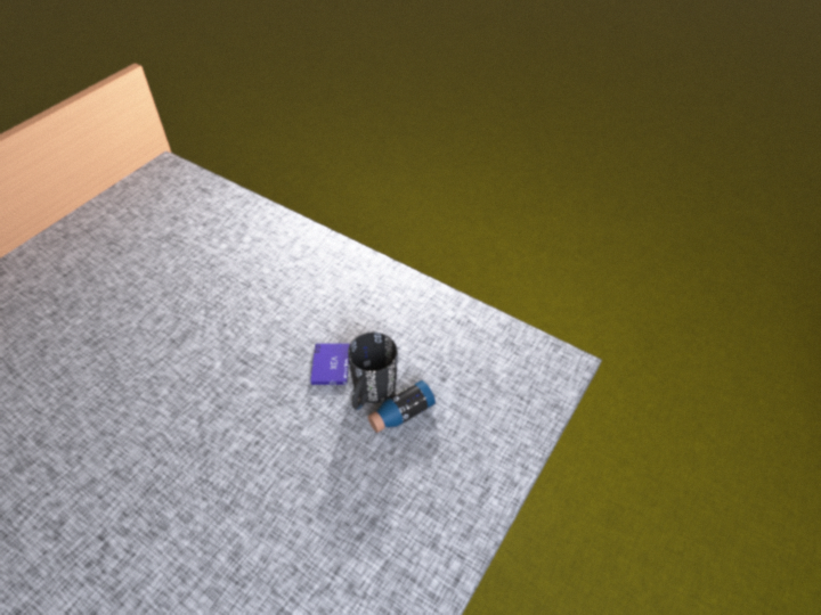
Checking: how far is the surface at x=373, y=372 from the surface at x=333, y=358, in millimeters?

140

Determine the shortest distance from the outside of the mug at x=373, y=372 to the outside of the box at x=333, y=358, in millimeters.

11

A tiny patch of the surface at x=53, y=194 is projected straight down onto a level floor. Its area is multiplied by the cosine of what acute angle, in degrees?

90

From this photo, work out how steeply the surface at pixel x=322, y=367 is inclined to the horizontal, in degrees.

0

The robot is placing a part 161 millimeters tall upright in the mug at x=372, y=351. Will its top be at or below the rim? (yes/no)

No.

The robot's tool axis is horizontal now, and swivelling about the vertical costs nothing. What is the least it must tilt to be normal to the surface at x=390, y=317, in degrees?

90

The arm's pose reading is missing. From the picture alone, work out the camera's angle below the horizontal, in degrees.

50

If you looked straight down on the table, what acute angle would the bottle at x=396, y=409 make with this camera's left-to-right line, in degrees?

34

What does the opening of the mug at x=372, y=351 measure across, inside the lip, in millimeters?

75

